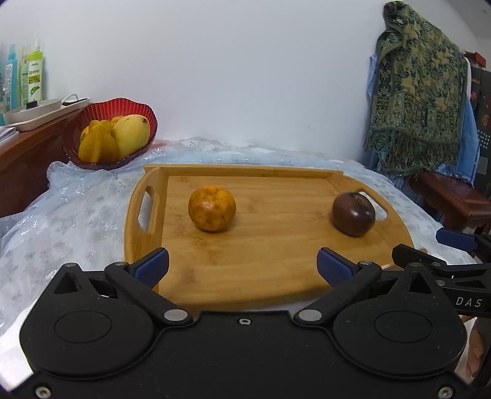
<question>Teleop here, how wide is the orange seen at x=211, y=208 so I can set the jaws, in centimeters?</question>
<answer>Around 5.2 centimeters across.</answer>
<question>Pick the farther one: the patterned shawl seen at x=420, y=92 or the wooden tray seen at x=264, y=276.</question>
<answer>The more distant is the patterned shawl.</answer>
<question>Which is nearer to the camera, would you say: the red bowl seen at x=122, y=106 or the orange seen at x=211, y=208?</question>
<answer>The orange is in front.</answer>
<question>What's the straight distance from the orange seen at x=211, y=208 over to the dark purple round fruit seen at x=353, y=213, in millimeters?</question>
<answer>176 millimeters or so.</answer>
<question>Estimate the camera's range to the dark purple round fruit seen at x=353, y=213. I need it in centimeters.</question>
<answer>Roughly 26.8 centimeters from the viewpoint.</answer>
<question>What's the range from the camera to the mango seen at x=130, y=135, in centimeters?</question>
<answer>Around 37.7 centimeters.</answer>
